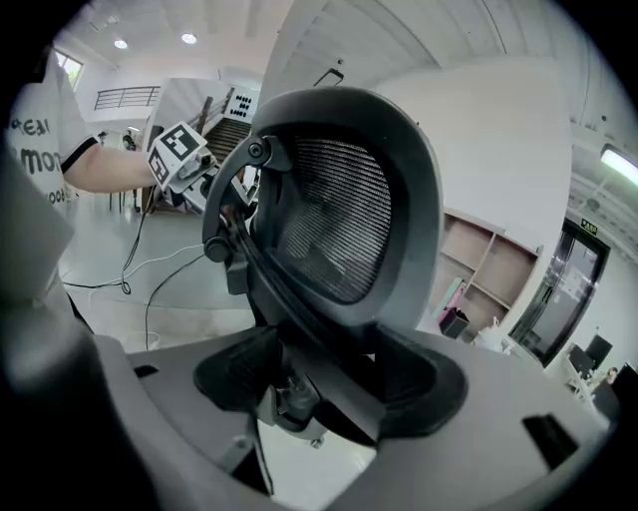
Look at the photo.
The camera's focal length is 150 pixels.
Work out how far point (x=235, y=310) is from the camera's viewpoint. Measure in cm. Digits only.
89.2

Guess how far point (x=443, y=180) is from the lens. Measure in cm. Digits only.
82.3

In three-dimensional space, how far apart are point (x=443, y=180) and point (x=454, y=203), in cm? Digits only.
19.1

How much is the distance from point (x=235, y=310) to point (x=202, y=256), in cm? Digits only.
82.3

